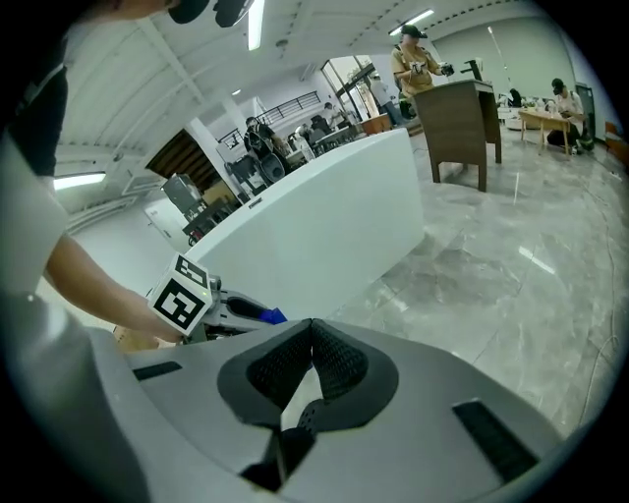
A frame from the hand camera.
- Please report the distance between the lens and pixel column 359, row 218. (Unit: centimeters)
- Roughly 52.7 cm from the viewpoint.
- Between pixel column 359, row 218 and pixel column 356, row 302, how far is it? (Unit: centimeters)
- Around 40.0 cm.
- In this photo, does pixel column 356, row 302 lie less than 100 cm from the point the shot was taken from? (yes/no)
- Yes.
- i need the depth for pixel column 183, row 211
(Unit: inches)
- It's roughly 103.9 in from the lens.
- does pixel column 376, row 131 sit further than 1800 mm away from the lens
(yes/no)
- Yes.
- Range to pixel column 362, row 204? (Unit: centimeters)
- About 50.9 cm from the camera.
